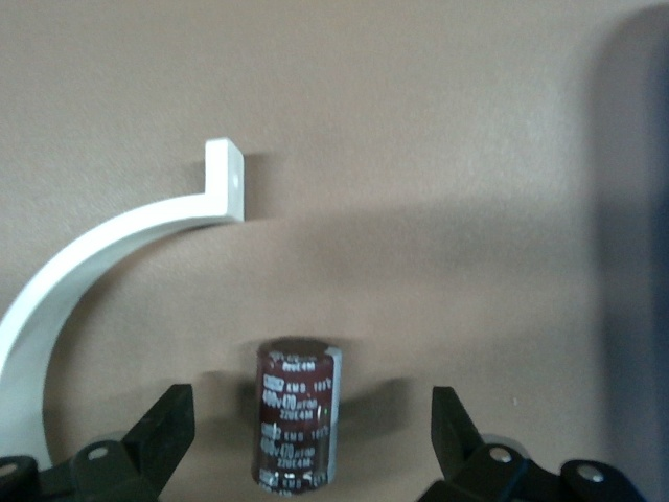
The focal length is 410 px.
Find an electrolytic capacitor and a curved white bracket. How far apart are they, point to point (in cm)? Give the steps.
Electrolytic capacitor: at (297, 410), depth ≈ 13.1 cm
Curved white bracket: at (73, 272), depth ≈ 13.2 cm
Offset across the image ≈ 8.6 cm
Depth offset = 13.2 - 13.1 = 0.1 cm
Distance = sqrt(offset across the image^2 + depth offset^2) = sqrt(8.6^2 + 0.1^2) = 8.6 cm
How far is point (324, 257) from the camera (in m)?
0.158
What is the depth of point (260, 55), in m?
0.152
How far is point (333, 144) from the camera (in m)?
0.155
